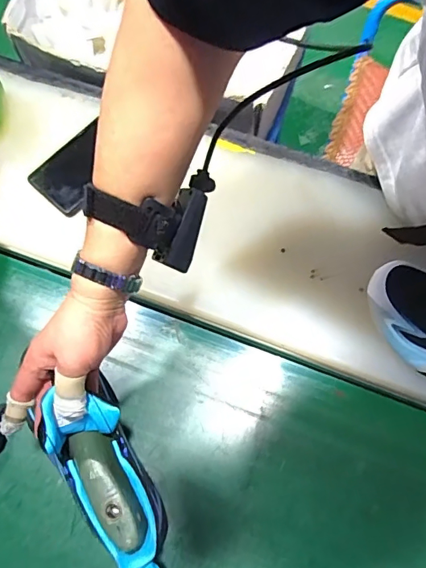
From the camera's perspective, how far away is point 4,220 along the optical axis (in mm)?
588

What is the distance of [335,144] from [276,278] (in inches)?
17.51

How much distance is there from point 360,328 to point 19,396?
0.36 metres

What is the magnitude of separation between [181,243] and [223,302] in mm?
130

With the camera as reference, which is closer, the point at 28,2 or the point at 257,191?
the point at 257,191

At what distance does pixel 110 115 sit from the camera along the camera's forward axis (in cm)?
33.3

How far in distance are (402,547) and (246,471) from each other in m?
0.19

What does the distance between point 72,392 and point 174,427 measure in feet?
0.55

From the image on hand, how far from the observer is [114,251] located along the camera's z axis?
0.35m

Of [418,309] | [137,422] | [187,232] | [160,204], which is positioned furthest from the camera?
[137,422]

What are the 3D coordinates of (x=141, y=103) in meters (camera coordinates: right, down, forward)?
(-0.046, -0.110, 0.318)

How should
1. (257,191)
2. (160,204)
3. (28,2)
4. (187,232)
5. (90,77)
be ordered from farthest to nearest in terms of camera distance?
(28,2) → (90,77) → (257,191) → (187,232) → (160,204)

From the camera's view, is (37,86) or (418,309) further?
(37,86)

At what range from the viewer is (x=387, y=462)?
470 mm

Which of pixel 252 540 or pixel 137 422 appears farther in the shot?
pixel 137 422

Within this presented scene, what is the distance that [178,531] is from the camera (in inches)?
17.44

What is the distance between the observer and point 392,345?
17.89 inches

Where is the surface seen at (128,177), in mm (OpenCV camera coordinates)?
(-59, -68, 333)

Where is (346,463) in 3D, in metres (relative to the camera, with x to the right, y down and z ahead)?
(0.154, 0.211, 0.473)

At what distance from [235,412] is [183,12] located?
0.38m

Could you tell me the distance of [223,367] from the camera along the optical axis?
0.52 m

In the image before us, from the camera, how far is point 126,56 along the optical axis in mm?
321

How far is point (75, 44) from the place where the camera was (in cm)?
71.5
